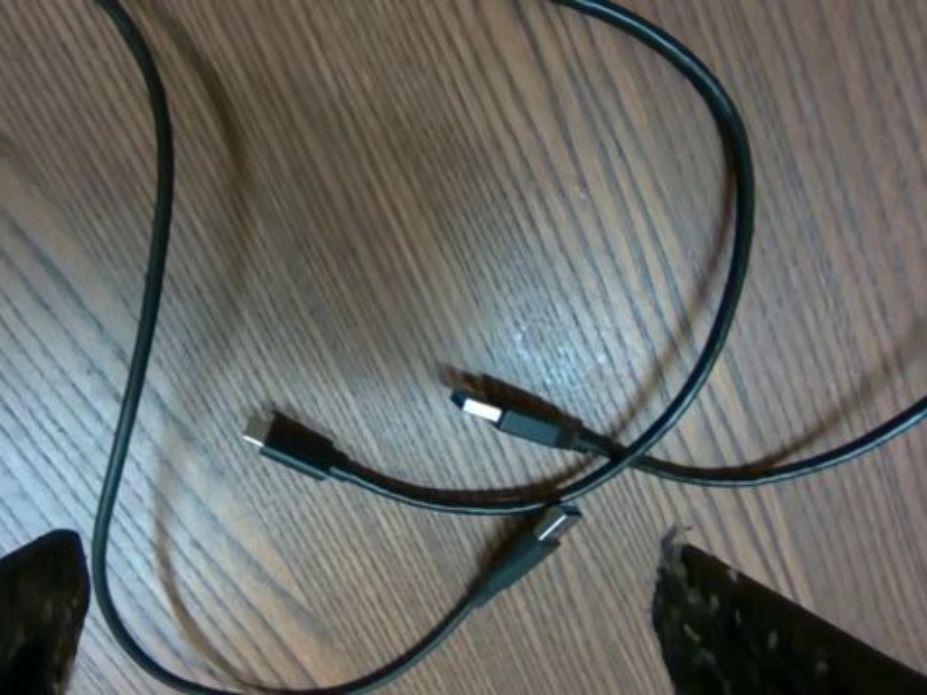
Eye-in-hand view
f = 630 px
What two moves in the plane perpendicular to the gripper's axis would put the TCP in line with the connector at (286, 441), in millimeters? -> 29 mm left, 40 mm down
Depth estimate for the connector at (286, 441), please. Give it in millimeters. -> 196 mm
